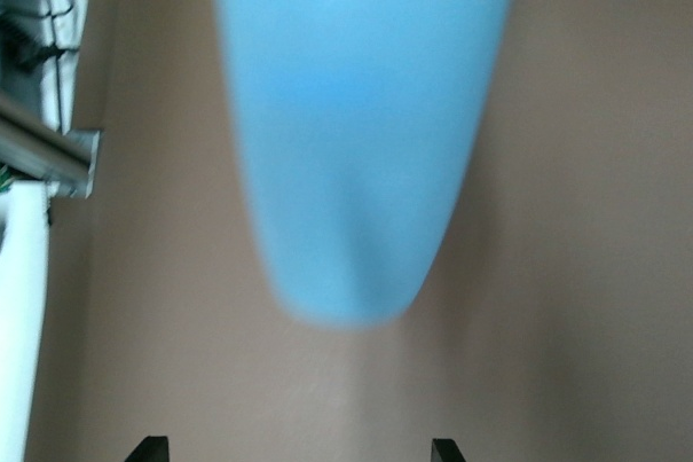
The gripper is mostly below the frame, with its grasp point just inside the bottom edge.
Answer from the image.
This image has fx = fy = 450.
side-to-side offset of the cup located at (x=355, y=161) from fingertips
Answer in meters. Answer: Should be 0.022 m to the right.
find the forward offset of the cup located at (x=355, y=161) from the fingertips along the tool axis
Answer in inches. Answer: It's 2.2 in.
